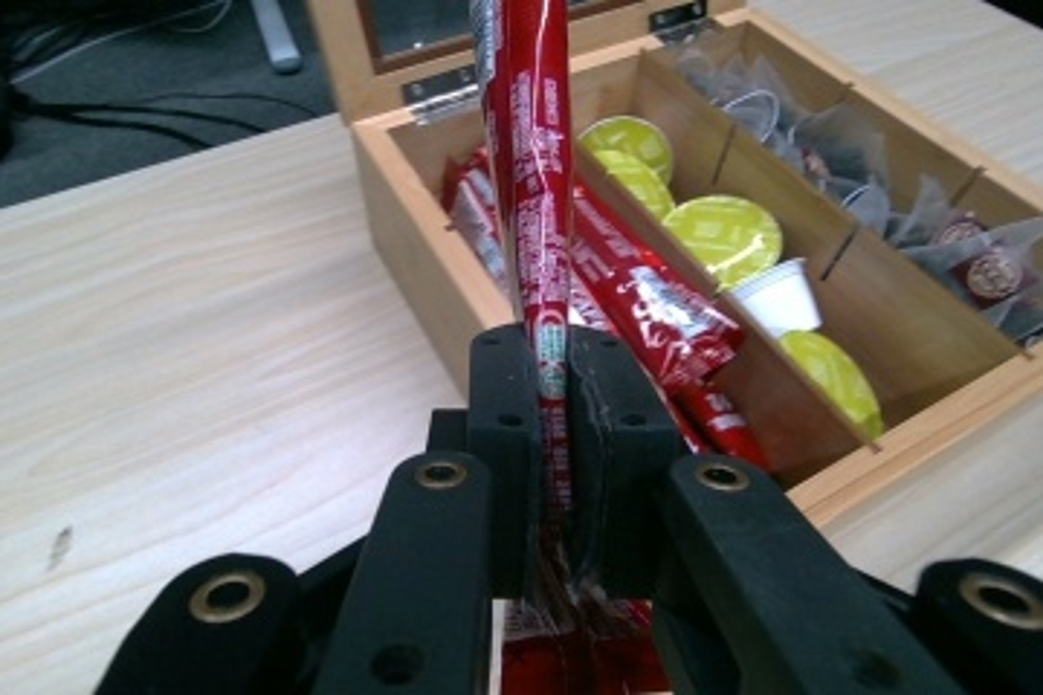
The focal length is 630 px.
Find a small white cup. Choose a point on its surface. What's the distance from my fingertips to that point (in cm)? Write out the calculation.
Where the fingertips would meet: pixel (543, 389), depth ≈ 11.4 cm
Small white cup: pixel (772, 296), depth ≈ 24.2 cm
Ahead = object depth − fingertip depth = 24.2 − 11.4 = 12.8 cm
Right of the fingertips ≈ 9.9 cm
Down from the fingertips ≈ -2.7 cm
Straight-line distance = √(ahead² + right² + down²) = √(12.8² + 9.9² + (-2.7)²) = 16.4 cm
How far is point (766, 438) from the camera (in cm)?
22.0
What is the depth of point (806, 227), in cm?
25.6
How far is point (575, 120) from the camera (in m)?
0.314
